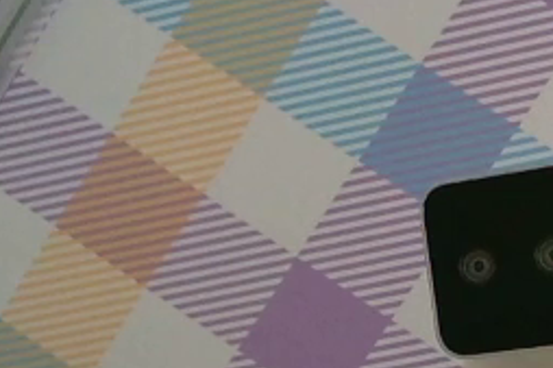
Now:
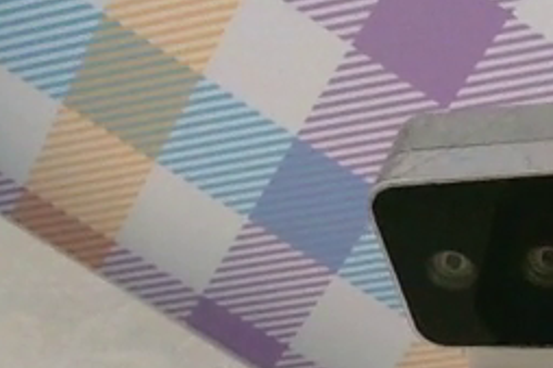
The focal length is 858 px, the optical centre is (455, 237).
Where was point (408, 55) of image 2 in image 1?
[292, 360]
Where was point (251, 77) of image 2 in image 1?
out of view
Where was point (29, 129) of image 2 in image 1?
out of view
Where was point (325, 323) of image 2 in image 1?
out of view
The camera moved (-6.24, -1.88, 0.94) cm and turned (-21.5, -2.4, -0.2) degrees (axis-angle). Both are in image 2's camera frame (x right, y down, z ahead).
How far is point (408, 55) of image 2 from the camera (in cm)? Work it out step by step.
In image 1: (292, 360)
Lens distortion: small
With the camera's turn undone = (292, 360) rotated by (21.5, 2.4, 0.2) degrees = (327, 33)
Disparity in x = 327 − 408 = -81 px
Pixels from centre = 327 − 455 = -128 px
Depth = (focal length × move right − pixels from centre × move ahead) ÷ disparity = (858 × (-6.24) − (-128) × 0.94) ÷ (-81) = (-5353.92 − (-120.32)) ÷ (-81) = -5233.6 ÷ (-81) = 64.6 cm
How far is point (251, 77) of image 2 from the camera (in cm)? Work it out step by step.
In image 1: out of view, so can't triangulate
Estimated depth ≈ 66.8 cm
